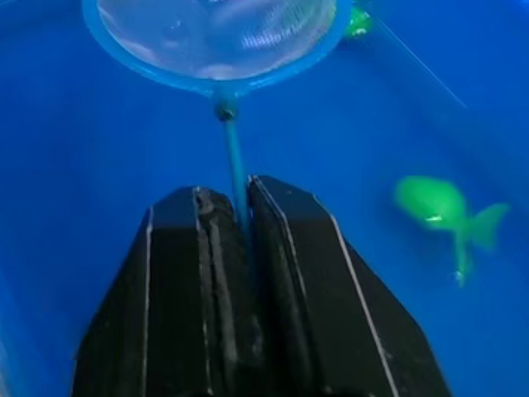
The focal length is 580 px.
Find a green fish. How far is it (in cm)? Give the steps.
Pixel: (433, 201)
Edges: (409, 214), (492, 247)
Size in pixels = √((492 − 409)² + (247 − 214)²) = 89 px
Physical size ≈ 3.1 cm
Depth = focal length × physical size ÷ size in pixels = 580 × 3.1 ÷ 89 = 20.2 cm
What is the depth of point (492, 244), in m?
0.19
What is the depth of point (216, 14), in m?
0.16
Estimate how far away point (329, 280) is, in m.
0.07
